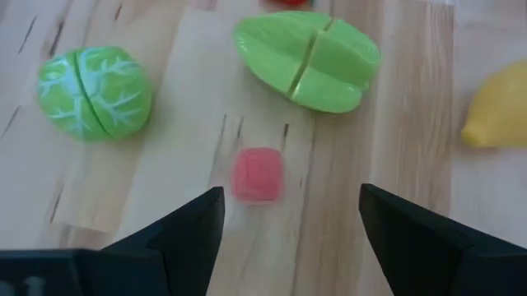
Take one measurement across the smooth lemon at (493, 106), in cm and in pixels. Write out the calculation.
True size ≈ 3.8 cm
Endpoints: (493, 73), (493, 147)
Size in the image = 147 − 73 = 74 px
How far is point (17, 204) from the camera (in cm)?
15.0
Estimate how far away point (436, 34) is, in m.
0.166
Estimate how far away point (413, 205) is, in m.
0.083
